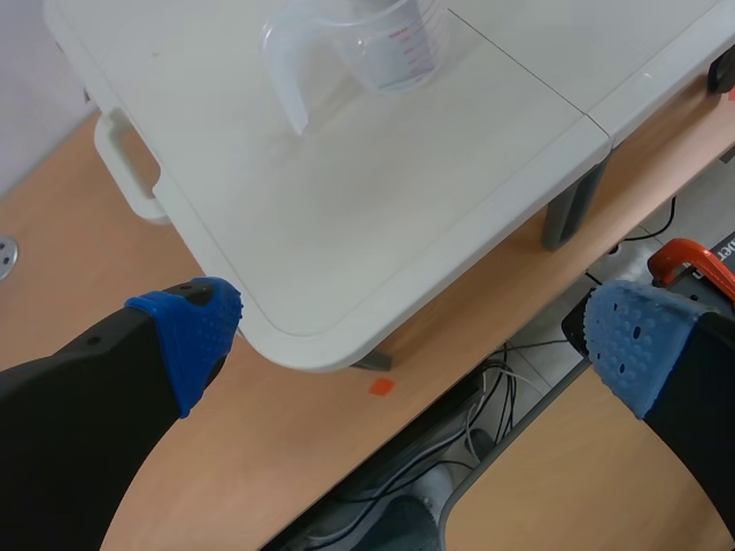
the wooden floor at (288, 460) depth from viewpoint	0.514 m
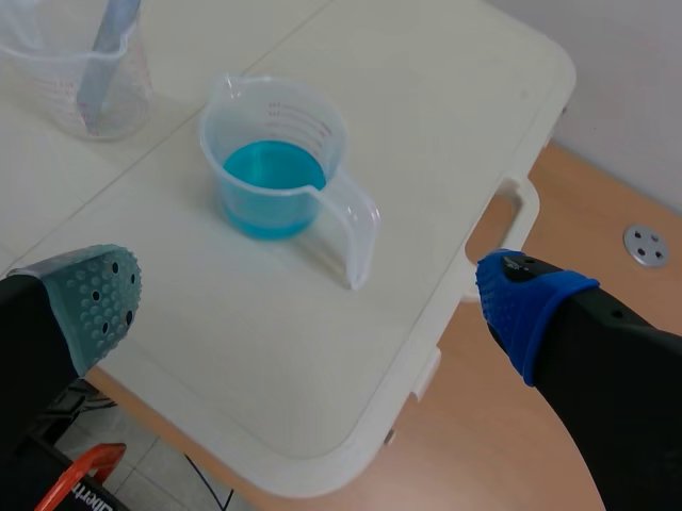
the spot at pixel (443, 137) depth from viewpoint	0.400 m
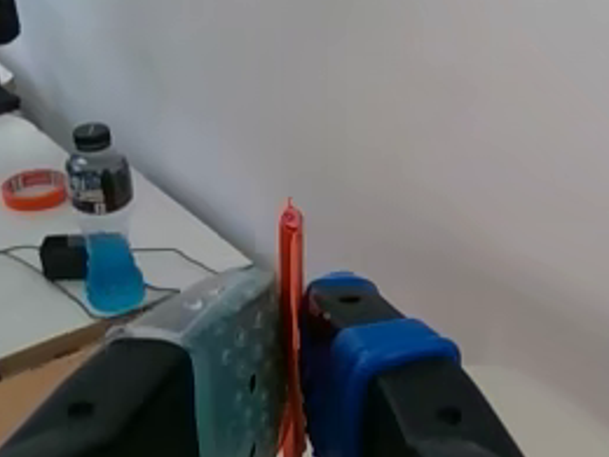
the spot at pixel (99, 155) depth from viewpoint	1.019 m
